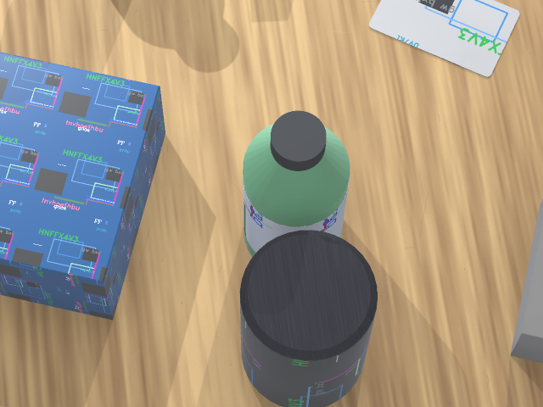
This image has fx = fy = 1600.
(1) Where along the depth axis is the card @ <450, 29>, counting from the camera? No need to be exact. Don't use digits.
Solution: one hundred four centimetres
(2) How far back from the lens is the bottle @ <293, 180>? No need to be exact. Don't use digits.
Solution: eighty-seven centimetres
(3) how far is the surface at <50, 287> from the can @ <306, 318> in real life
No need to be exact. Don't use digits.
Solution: seventeen centimetres
